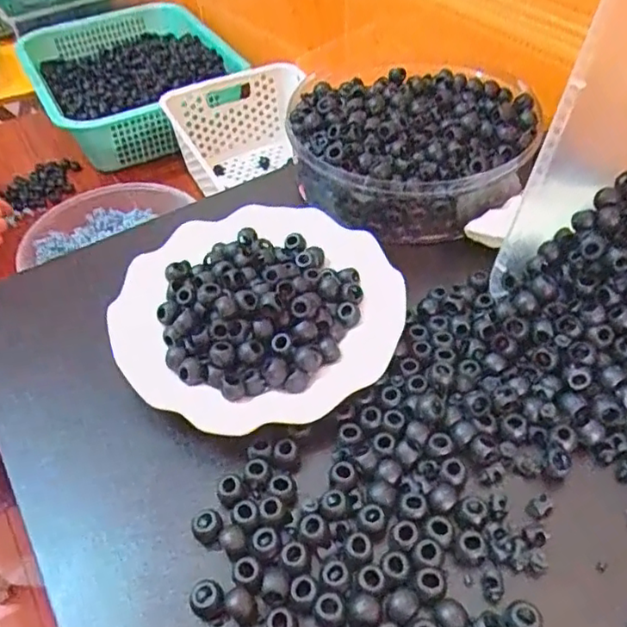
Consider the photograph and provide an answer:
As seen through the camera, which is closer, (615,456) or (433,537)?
(433,537)

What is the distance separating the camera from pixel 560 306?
35.8cm

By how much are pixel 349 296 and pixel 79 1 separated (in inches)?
47.12

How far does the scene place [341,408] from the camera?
1.117 feet

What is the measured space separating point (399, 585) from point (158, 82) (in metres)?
0.933

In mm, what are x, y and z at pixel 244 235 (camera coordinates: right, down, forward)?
(-50, -56, 428)

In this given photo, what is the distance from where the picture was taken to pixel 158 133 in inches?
34.76

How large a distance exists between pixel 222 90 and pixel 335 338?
620 mm

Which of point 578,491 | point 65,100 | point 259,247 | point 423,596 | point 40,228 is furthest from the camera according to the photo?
point 65,100

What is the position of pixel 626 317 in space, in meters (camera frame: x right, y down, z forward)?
(0.178, 0.002, 0.340)

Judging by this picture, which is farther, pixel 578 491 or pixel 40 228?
pixel 40 228

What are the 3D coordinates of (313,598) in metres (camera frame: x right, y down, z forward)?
(0.000, 0.130, 0.273)

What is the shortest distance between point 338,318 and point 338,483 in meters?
0.110

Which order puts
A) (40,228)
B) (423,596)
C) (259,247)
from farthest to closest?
(40,228)
(259,247)
(423,596)

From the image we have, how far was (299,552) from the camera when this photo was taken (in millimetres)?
290

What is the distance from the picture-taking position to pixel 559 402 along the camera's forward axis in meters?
0.329

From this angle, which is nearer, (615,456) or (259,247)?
(615,456)

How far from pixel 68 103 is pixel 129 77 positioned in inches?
5.14

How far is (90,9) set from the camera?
124.1 cm

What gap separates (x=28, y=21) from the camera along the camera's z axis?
1.294m

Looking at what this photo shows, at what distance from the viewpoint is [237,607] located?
27.4cm

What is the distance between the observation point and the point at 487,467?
12.47 inches
